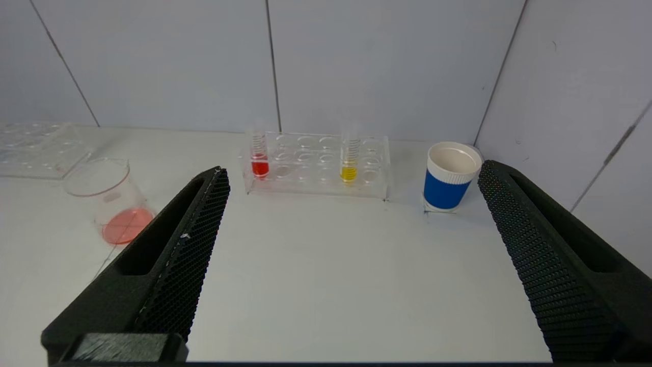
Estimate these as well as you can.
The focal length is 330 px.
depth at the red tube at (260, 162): 53 centimetres
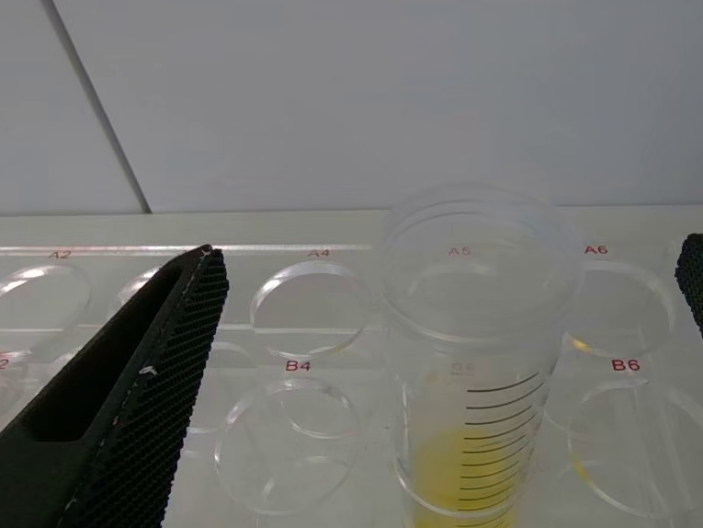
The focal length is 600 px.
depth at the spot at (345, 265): 25 centimetres
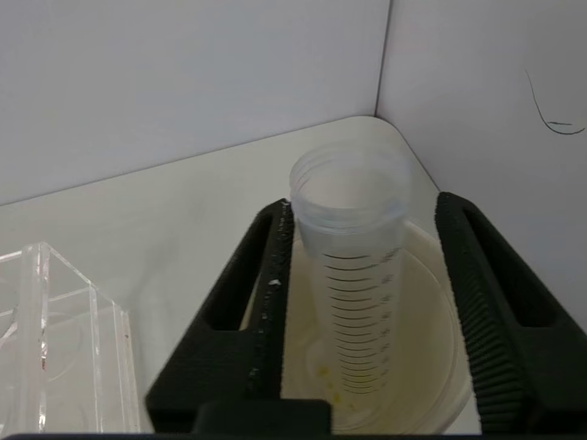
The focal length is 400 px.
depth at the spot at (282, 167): 27 centimetres
